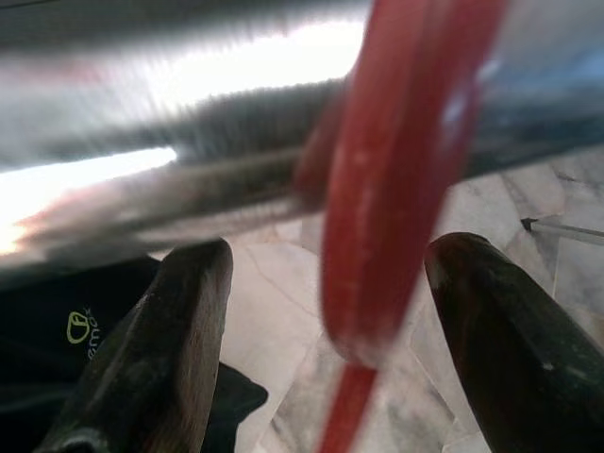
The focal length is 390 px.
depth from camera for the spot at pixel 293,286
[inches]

34 in.

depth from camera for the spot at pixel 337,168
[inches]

3 in.

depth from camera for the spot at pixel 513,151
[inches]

3 in.

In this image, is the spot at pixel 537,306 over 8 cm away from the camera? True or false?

False.

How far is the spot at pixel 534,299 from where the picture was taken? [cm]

7 cm.

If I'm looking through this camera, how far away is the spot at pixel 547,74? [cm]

6 cm.

